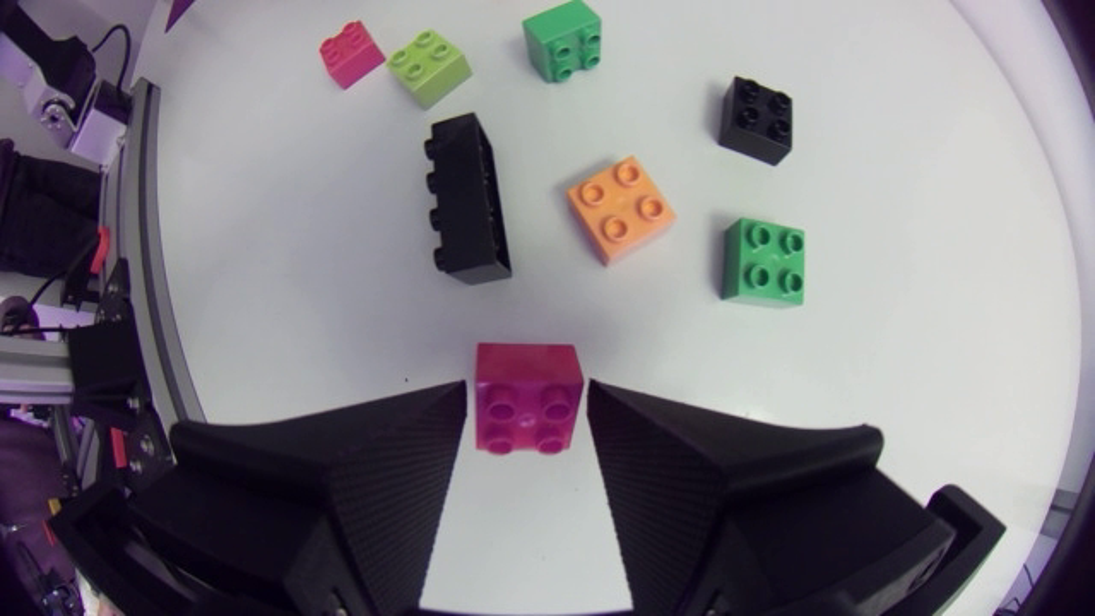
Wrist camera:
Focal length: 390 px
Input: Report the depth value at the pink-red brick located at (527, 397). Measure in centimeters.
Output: 13.3cm
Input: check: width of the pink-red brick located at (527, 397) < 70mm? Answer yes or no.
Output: Yes
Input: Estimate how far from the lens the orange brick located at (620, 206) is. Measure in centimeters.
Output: 14.2cm
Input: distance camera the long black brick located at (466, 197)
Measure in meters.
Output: 0.138m
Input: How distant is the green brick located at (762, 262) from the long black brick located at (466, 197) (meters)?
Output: 0.116m
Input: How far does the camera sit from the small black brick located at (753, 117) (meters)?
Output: 0.140m
